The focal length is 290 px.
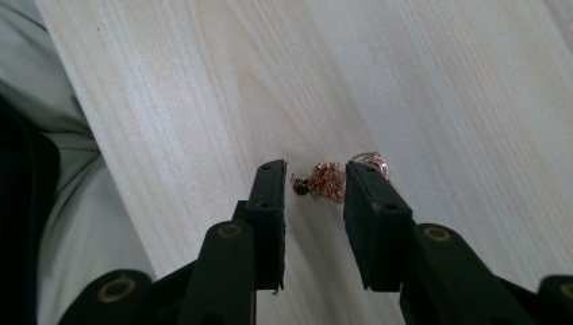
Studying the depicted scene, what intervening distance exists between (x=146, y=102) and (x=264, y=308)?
100mm

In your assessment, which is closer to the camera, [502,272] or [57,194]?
[502,272]

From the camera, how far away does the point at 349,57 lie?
4.86 inches

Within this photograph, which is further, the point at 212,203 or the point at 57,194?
the point at 57,194

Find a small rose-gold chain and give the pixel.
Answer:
(327, 180)

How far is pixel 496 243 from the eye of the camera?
0.390 feet

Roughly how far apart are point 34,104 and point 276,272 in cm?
24.7

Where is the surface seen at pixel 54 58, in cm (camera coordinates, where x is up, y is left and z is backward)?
(7.8, 17.4, -22.0)

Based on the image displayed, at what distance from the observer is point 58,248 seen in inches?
8.25

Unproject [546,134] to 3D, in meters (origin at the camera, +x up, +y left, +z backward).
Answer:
(0.011, -0.107, -0.119)

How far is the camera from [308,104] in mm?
123

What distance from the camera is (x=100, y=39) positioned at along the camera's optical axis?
4.95 inches

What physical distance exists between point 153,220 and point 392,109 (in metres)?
0.110

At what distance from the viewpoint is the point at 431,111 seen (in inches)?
4.78

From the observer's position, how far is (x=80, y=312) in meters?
0.050

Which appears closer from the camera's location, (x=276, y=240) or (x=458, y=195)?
(x=276, y=240)

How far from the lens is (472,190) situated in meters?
0.120

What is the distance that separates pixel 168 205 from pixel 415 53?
0.122 meters
